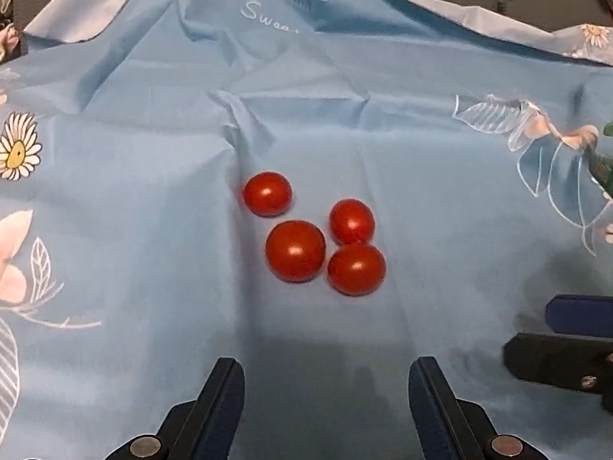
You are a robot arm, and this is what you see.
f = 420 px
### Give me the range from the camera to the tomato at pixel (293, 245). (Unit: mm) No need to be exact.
205 millimetres.

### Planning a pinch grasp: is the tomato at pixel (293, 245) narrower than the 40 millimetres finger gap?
Yes.

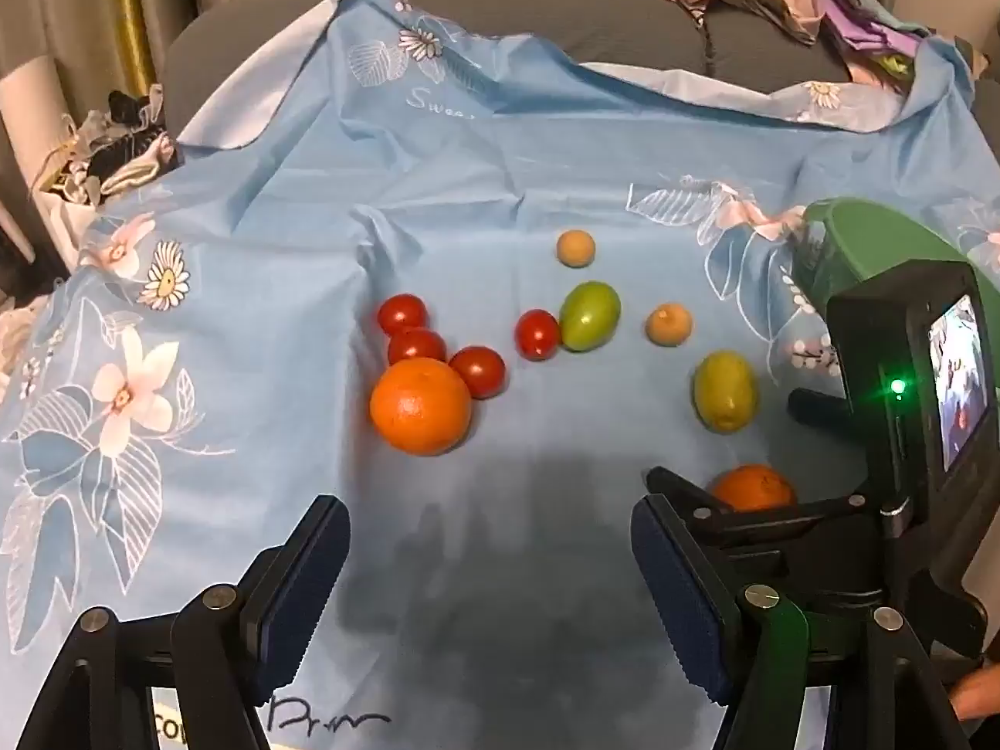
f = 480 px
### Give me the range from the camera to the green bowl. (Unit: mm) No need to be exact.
285 millimetres.

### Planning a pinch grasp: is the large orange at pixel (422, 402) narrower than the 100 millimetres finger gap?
Yes.

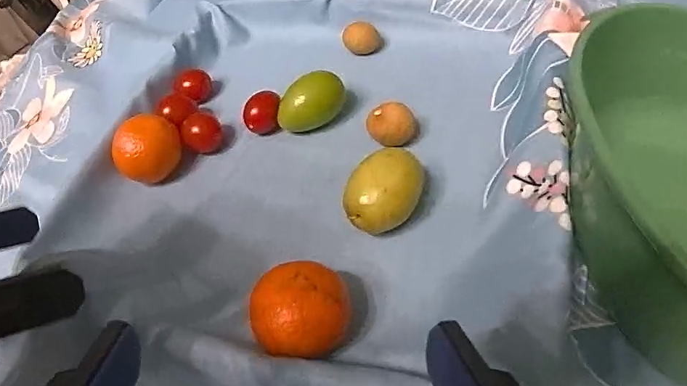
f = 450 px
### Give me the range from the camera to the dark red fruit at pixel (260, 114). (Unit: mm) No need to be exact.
276 millimetres.

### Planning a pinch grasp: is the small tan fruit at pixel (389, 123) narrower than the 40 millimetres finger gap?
Yes.

